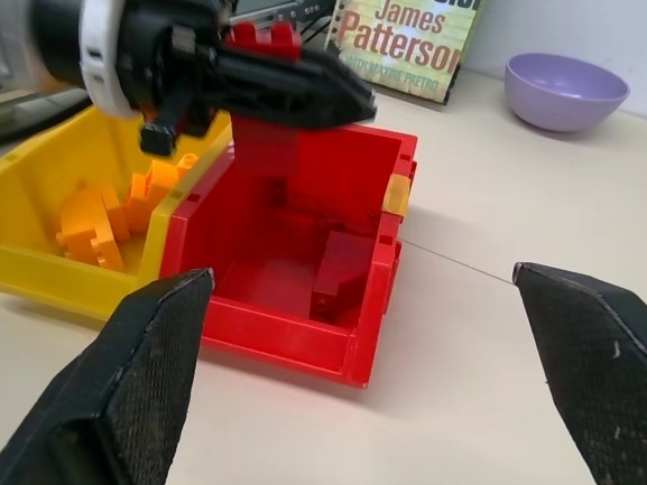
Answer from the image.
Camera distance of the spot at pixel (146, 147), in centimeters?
16.6 centimeters
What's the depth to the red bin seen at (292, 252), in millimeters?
318 millimeters
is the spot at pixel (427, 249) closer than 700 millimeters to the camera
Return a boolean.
True
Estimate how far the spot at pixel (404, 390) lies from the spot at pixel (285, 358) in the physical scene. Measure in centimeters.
7.5 centimeters
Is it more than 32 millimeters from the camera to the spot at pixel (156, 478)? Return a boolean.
True
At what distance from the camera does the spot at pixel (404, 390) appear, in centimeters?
25.1 centimeters
